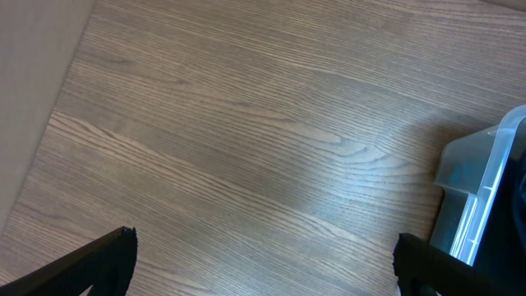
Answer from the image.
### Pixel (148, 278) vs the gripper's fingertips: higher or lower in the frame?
In the frame, pixel (148, 278) appears lower than the gripper's fingertips.

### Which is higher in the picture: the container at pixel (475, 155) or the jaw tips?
The container at pixel (475, 155) is higher in the picture.

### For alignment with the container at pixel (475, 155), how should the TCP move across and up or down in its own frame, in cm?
It's 22.7 centimetres to the right and 5.9 centimetres down in the gripper's frame.

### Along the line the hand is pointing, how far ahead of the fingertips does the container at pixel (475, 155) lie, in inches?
About 7.2 inches.

